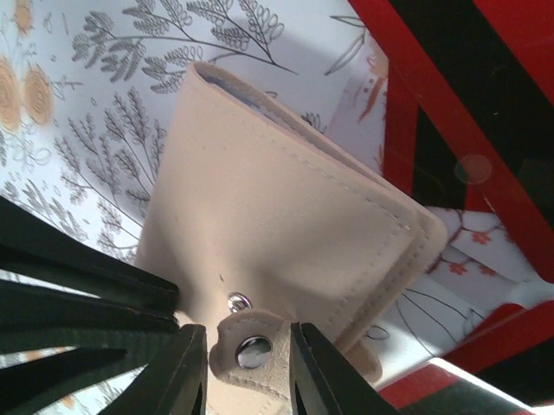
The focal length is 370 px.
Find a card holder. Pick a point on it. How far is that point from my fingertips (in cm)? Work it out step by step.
Where the fingertips would meet: pixel (253, 342), depth ≈ 9.5 cm
Card holder: pixel (285, 216), depth ≈ 8.7 cm
Ahead = object depth - fingertip depth = 8.7 - 9.5 = -0.8 cm
Right of the fingertips ≈ 0.7 cm
Down from the fingertips ≈ -3.3 cm
Total distance = sqrt(ahead^2 + right^2 + down^2) = sqrt((-0.8)^2 + 0.7^2 + (-3.3)^2) = 3.5 cm
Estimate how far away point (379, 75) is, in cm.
8.4
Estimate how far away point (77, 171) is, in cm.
18.0
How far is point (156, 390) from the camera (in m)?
0.06
